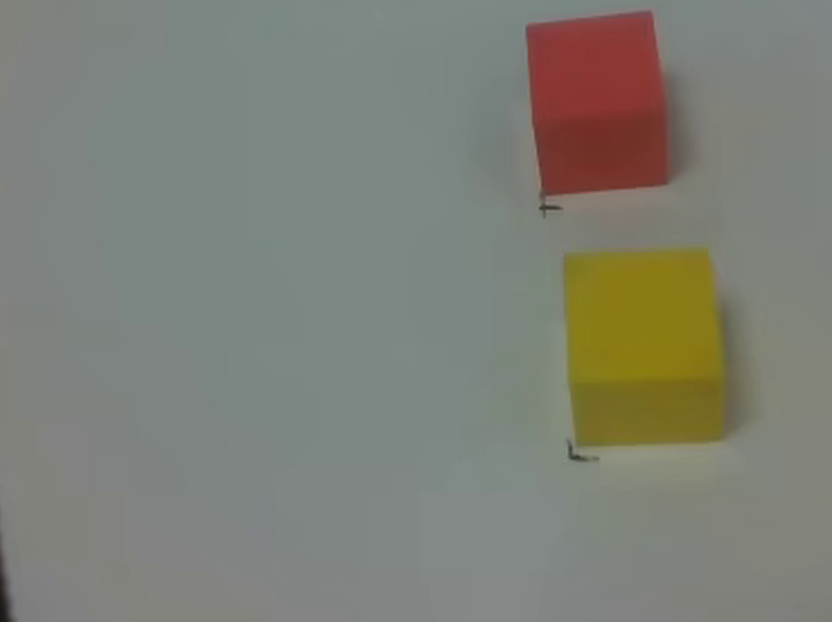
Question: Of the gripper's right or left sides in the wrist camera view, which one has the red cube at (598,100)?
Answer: right

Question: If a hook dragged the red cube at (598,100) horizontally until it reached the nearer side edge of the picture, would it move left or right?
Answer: right

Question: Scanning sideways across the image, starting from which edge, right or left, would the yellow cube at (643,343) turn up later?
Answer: left

